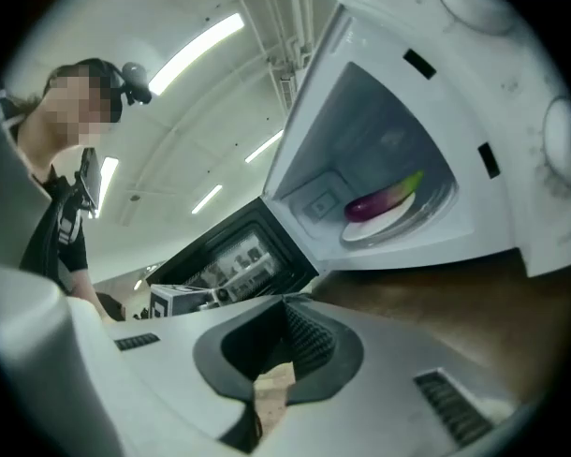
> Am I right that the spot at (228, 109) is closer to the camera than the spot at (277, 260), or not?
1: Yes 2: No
2
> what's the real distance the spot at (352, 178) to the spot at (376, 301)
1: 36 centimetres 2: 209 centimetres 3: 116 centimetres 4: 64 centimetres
1
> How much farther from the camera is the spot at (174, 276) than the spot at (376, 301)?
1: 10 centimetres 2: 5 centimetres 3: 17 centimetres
1
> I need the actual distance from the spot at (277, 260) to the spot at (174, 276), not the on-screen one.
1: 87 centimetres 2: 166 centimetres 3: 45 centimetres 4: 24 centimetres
4
